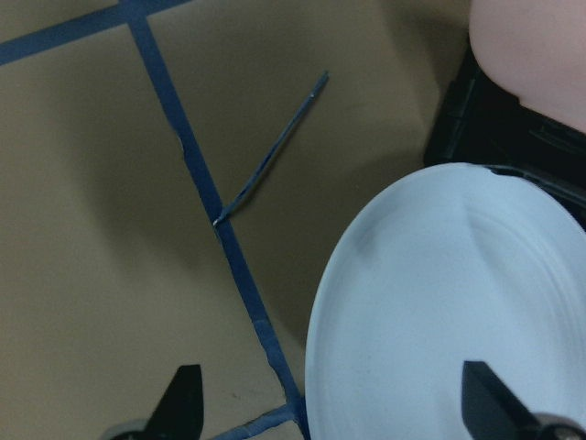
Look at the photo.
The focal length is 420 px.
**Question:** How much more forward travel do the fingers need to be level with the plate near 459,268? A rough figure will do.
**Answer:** 8 cm

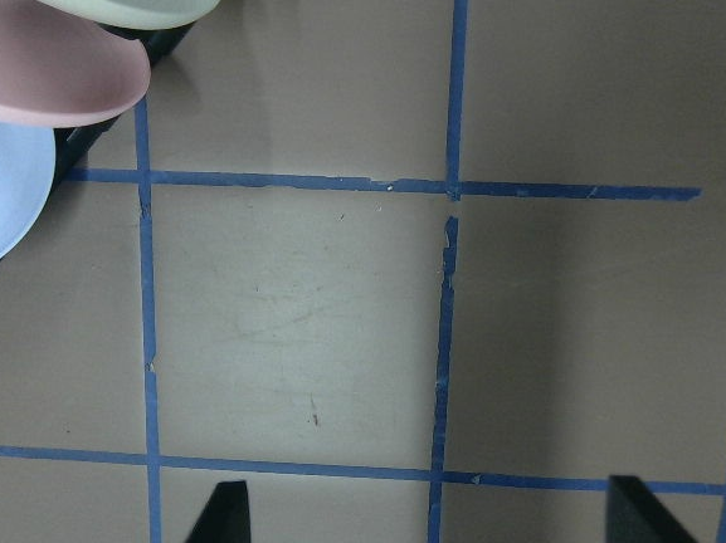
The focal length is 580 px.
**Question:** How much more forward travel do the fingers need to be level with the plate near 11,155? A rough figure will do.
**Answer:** 28 cm

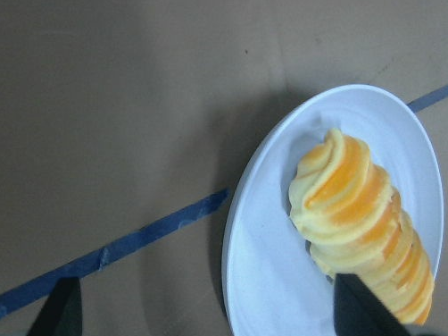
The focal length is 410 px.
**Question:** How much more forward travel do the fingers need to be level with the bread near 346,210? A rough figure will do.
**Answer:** 7 cm

